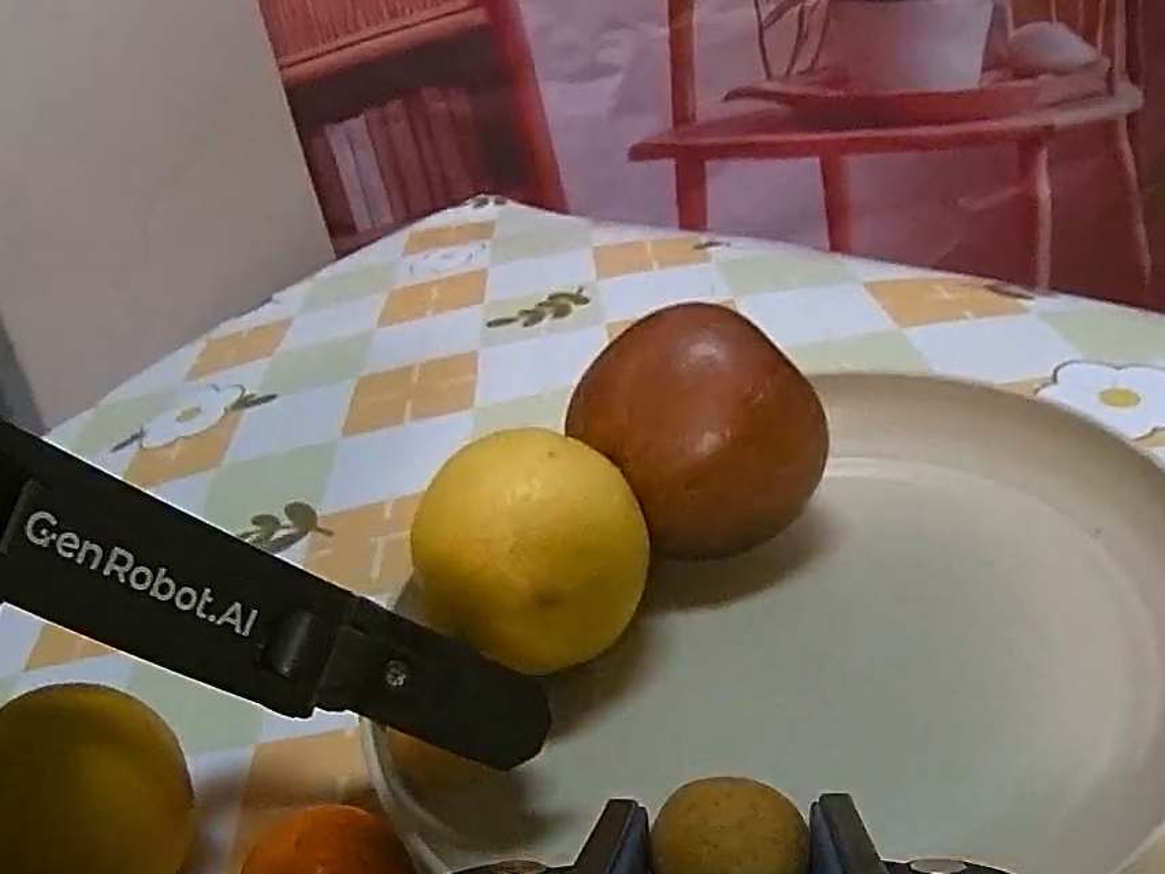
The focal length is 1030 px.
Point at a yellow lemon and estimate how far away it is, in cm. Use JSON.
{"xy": [528, 532], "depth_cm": 21.5}
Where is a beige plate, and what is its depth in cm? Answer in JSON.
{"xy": [998, 638], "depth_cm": 22.9}
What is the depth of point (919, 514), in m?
0.268
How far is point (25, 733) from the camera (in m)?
0.181
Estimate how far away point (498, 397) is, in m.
0.379
